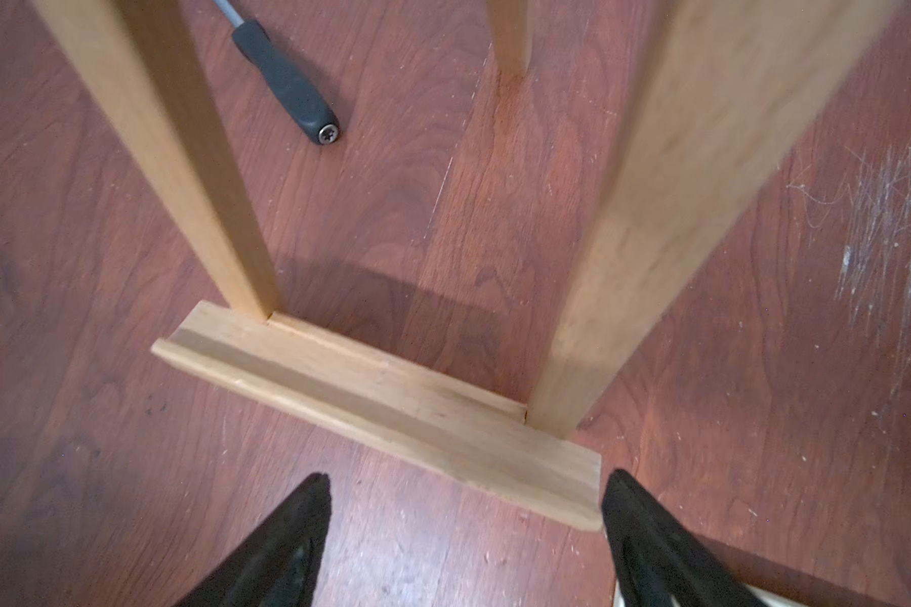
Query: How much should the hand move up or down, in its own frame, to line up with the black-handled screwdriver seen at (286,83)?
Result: 0.104 m up
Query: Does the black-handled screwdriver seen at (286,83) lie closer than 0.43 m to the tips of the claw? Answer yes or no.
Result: Yes
